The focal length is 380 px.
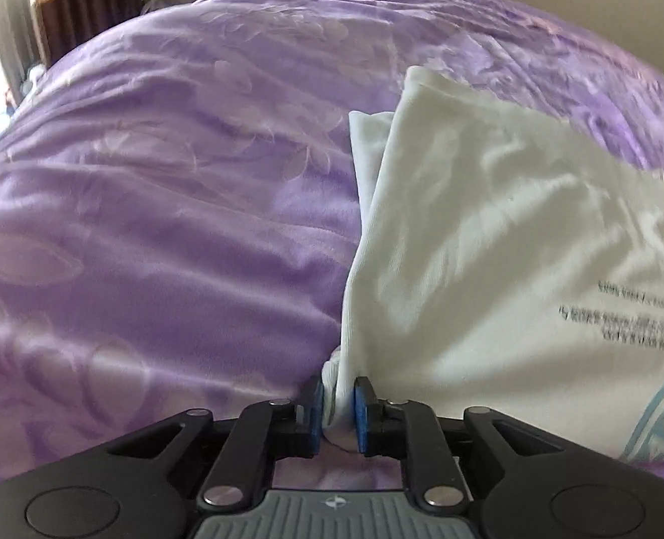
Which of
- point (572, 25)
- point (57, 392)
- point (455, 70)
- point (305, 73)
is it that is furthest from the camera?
point (572, 25)

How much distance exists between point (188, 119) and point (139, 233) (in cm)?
10.8

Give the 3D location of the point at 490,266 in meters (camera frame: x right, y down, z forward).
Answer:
(0.084, -0.002, 0.188)

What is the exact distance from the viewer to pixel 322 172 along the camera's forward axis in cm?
23.6

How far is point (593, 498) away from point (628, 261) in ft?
0.80

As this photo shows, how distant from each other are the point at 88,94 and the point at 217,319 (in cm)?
23.1

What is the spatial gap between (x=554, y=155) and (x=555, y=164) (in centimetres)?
1.4

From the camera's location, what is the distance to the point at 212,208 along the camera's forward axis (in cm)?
20.0

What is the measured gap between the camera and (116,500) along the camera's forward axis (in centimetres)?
4.9

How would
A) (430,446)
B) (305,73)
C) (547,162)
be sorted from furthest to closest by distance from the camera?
(305,73) → (547,162) → (430,446)

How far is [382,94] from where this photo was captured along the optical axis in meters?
0.30

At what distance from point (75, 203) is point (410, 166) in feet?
0.63

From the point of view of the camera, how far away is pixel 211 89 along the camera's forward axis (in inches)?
10.02

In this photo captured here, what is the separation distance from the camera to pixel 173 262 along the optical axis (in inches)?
6.48

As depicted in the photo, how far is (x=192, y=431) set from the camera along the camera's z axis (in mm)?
79

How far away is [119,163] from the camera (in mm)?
196

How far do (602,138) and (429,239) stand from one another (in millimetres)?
341

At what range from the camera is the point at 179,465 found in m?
0.07

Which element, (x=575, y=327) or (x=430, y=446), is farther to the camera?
(x=575, y=327)

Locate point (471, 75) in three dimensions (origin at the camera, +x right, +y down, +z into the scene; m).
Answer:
(0.151, -0.216, 0.351)

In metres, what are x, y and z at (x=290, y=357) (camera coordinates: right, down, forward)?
(-0.017, 0.036, 0.150)

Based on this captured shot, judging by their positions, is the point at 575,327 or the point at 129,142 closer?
the point at 575,327

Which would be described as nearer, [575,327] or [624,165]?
[575,327]
